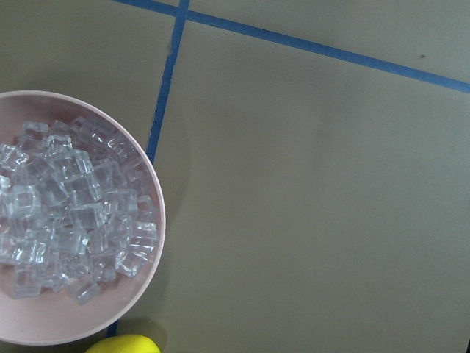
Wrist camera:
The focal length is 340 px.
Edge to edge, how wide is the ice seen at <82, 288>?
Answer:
Width-wise, the ice seen at <82, 288> comes in at 2.6 cm.
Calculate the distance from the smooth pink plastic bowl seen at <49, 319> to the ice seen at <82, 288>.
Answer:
Straight-line distance, the smooth pink plastic bowl seen at <49, 319> to the ice seen at <82, 288>: 3.5 cm.
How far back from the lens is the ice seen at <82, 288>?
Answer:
The estimated depth of the ice seen at <82, 288> from the camera is 31.8 cm.
